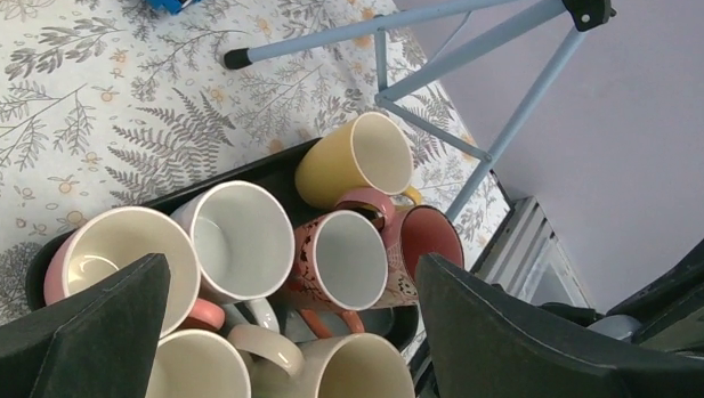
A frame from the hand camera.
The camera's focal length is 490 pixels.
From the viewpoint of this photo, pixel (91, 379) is 8.7 cm away.
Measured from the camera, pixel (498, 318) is 9.5 cm away.
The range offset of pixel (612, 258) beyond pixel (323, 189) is 37.3 cm.
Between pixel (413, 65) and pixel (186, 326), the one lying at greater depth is pixel (413, 65).
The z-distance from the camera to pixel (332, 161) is 45.1 cm.
